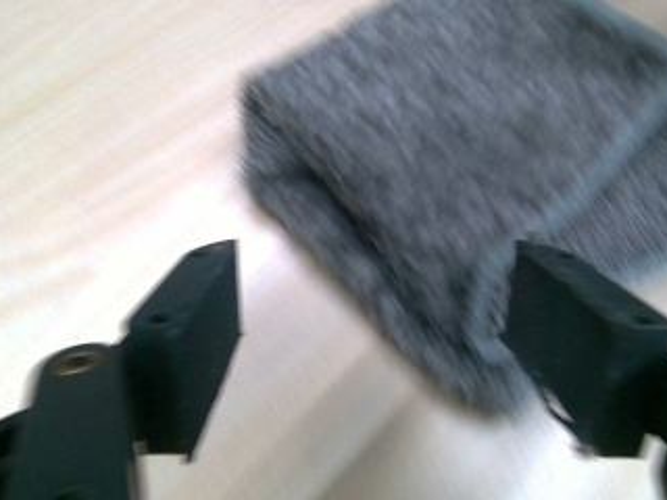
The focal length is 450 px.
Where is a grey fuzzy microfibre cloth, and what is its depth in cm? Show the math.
Pixel: (484, 121)
Opposite edges: (340, 278), (639, 28)
Size in the image = sqrt((639 - 340)**2 + (278 - 28)**2) = 390 px
Actual size ~ 14.6 cm
Depth = focal length * actual size / size in the image = 450 * 14.6 / 390 = 16.8 cm
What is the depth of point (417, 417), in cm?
13.5
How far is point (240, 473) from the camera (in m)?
0.127
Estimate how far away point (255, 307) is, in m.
0.151
